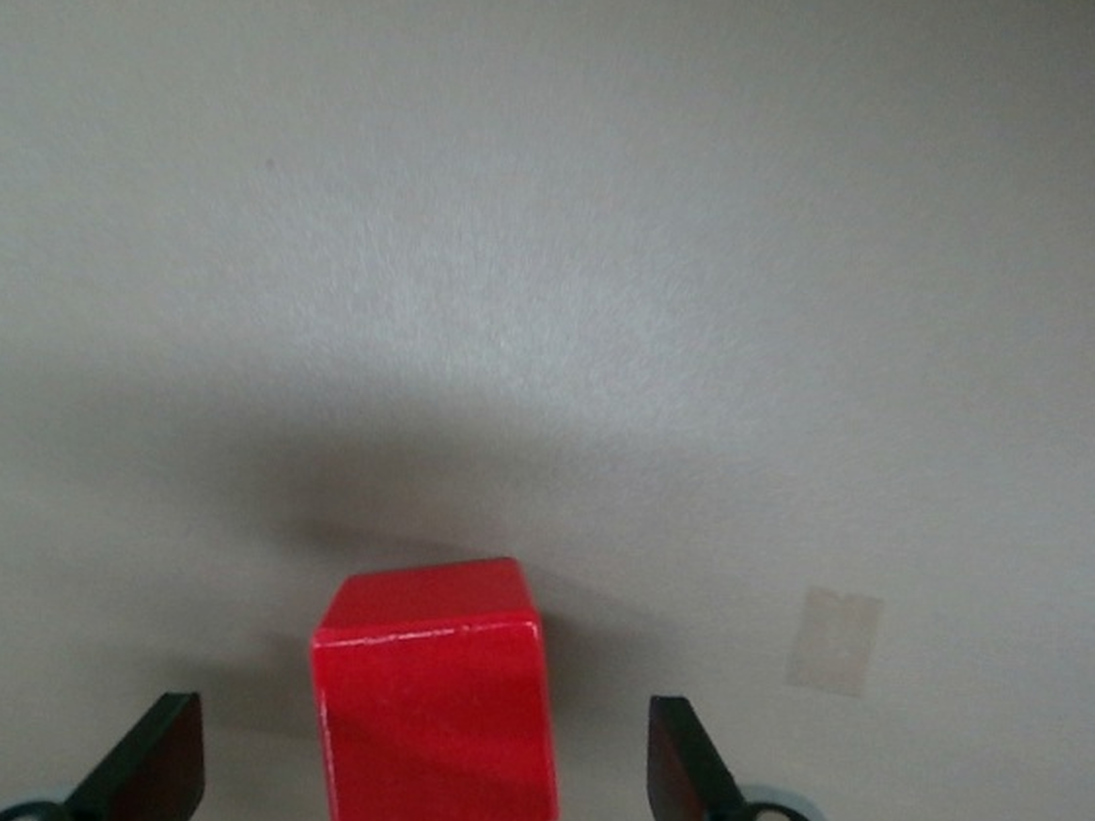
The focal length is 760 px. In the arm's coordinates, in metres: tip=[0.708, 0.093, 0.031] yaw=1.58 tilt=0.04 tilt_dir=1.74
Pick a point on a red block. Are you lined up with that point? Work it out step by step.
Red block: pixel (431, 702)
Spot straight below the gripper: (427, 713)
Error right in the image ~ 0.000 m
Error up in the image ~ 0.003 m
Image right, in the arm's axes = (cos(yaw), sin(yaw)) = (cos(1.58), sin(1.58)) = (-0.009, 1.000)
Image up, in the arm's axes = (-sin(yaw), cos(yaw)) = (-1.000, -0.009)
Move = error right * image right + error up * image up = 0.000 * (-0.009, 1.000) + 0.003 * (-1.000, -0.009) = (-0.003, 0.000) m
New position = tip + move = (0.708, 0.093) + (-0.003, 0.000) = (0.705, 0.093) m
Distance to move = sqrt((-0.003)**2 + 0.000**2) = 0.003 m
Lined up (within 0.02 m)? 0.003 < 0.02, so yes
